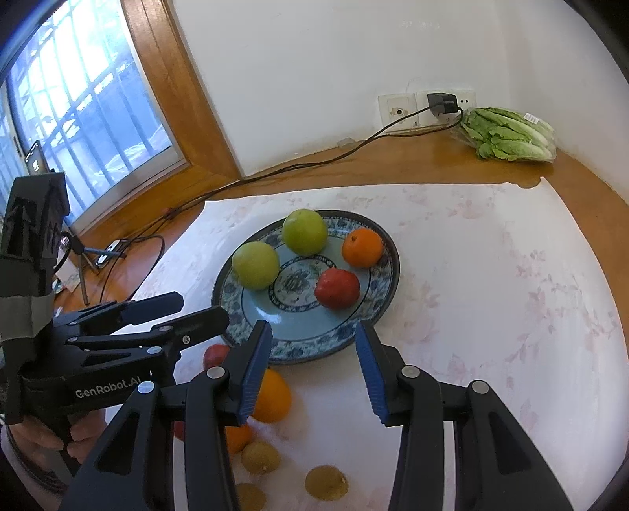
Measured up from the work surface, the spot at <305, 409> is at 0.0 in.
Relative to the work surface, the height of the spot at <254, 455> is 0.8 in.
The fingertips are 2.0 in off the work surface.
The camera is 6.5 in above the work surface.
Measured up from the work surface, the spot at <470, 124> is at 1.8 in.
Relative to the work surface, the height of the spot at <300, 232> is 1.5 in.
